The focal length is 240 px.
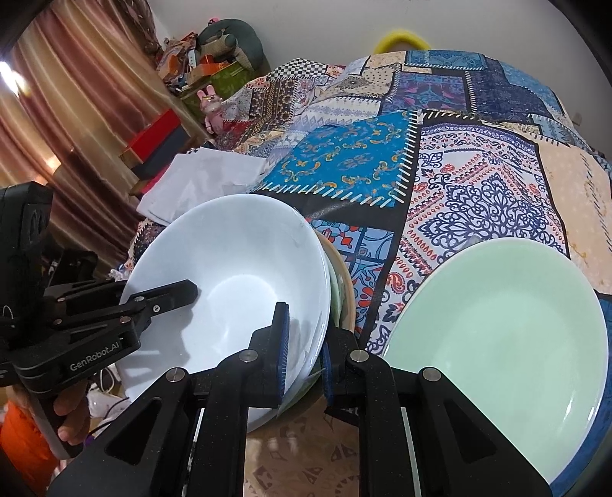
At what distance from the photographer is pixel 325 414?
0.13 m

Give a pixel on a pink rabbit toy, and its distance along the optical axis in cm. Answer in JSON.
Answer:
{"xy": [212, 105], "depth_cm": 75.8}

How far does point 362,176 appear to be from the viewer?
234 mm

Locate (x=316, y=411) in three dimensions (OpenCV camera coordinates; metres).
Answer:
(0.011, 0.102, 0.129)

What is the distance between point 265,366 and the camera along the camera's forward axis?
7.4cm

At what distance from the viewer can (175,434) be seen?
44 mm

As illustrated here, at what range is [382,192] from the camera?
216mm

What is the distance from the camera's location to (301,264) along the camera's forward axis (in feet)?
0.42

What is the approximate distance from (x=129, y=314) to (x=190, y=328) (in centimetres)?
5.4

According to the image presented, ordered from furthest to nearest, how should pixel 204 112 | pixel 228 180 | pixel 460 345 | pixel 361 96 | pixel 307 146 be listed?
pixel 204 112, pixel 228 180, pixel 361 96, pixel 307 146, pixel 460 345

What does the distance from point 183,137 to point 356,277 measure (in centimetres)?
102.1

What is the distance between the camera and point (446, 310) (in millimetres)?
120

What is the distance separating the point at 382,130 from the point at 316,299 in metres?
0.26

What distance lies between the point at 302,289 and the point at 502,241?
0.455 ft

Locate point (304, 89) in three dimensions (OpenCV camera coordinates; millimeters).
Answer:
(19, -590, 700)

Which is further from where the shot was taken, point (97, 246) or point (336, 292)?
point (97, 246)

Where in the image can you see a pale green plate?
[501, 344]

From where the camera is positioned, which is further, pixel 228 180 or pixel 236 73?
pixel 236 73

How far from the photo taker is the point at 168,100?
45.75 inches
